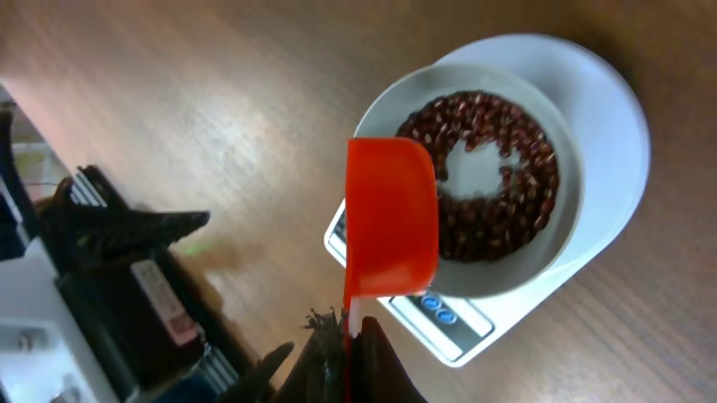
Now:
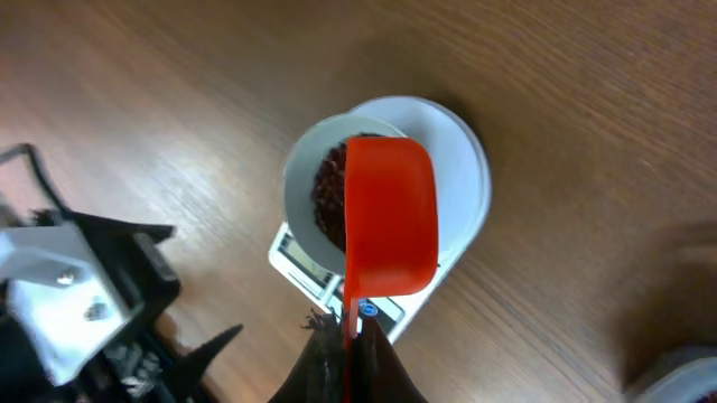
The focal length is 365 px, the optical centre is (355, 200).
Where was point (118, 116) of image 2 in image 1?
[151, 64]
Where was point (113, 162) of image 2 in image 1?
[150, 117]
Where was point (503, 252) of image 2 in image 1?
[648, 264]
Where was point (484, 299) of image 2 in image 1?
[608, 321]
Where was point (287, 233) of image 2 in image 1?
[343, 214]
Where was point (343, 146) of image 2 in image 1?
[431, 108]
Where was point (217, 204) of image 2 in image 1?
[263, 171]
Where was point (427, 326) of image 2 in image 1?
[520, 341]
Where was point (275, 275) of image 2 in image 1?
[328, 259]
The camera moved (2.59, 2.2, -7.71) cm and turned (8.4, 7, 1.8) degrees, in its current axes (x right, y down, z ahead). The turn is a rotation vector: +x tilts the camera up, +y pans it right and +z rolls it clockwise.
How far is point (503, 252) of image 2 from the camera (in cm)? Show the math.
Match in image 1: (648, 264)
Lens distortion: small
Without the rotation = (648, 264) rotated by (-8.4, -7, -1.8) degrees = (592, 305)
Shift in x = 592 - 503 = 89 px
Pixels from centre = 592 - 355 = 237 px
Depth = (focal length · move right - pixels from centre · move ahead) / shift = (365 · 2.59 - 237 · (-7.71)) / 89 = (945.35 - (-1827.27)) / 89 = 2772.62 / 89 = 31.2 cm
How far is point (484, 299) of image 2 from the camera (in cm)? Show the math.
Match in image 1: (608, 321)
Lens distortion: small
Without the rotation = (608, 321) rotated by (-8.4, -7, -1.8) degrees = (563, 365)
Shift in x = 563 - 484 = 79 px
Pixels from centre = 563 - 355 = 208 px
Depth = (focal length · move right - pixels from centre · move ahead) / shift = (365 · 2.59 - 208 · (-7.71)) / 79 = (945.35 - (-1603.68)) / 79 = 2549.03 / 79 = 32.3 cm
